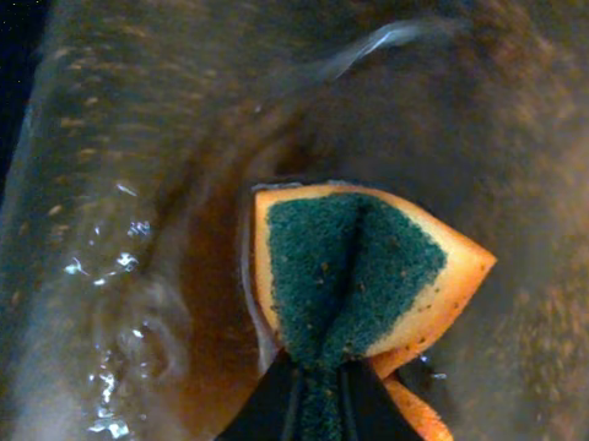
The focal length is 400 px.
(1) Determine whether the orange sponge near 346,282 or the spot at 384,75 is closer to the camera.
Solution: orange sponge near 346,282
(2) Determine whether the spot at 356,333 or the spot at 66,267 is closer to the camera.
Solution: spot at 356,333
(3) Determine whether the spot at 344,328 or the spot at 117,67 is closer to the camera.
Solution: spot at 344,328
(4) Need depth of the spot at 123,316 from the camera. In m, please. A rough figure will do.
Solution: 0.10
